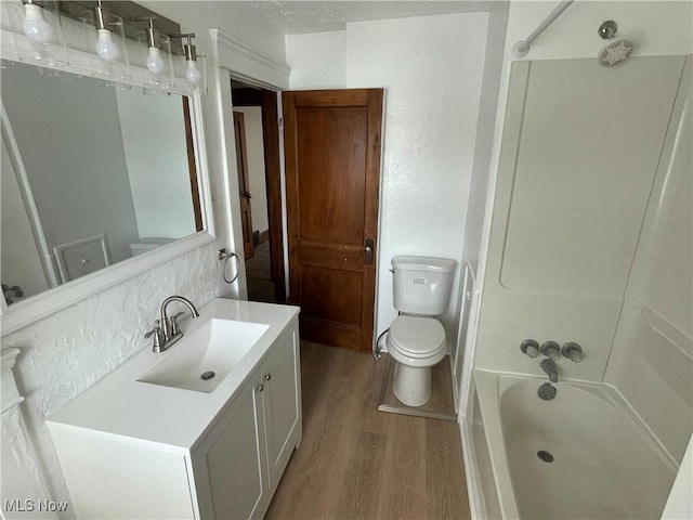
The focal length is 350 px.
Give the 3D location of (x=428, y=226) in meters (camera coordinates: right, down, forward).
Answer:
(0.58, -0.23, 2.48)

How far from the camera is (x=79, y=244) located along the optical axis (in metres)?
1.10

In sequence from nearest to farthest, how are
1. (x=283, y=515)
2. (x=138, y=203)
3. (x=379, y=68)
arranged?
(x=138, y=203) → (x=283, y=515) → (x=379, y=68)

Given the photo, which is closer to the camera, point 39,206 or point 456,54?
point 39,206

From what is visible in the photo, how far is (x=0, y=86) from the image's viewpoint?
86cm

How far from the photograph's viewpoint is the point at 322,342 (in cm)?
290

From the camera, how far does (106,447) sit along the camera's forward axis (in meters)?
0.98

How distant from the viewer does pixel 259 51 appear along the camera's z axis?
2.08 m

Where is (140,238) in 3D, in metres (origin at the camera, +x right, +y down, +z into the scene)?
(-0.78, -0.08, 1.32)

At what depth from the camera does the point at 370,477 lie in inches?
69.6

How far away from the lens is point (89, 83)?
110 cm

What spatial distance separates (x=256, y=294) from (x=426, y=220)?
221cm

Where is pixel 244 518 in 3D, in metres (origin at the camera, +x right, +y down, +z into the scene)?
(-0.38, 0.95, 1.29)

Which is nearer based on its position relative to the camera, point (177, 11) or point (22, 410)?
point (22, 410)

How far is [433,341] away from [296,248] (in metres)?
1.24

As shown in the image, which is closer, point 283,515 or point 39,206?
point 39,206

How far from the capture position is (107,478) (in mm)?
1025

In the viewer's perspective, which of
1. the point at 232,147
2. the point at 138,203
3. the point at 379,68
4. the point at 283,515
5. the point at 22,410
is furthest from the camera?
the point at 379,68

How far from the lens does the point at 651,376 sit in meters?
1.57

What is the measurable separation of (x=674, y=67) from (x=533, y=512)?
6.36ft

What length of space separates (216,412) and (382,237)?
5.90 ft

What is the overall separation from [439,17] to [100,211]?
82.8 inches

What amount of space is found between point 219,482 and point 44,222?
928mm
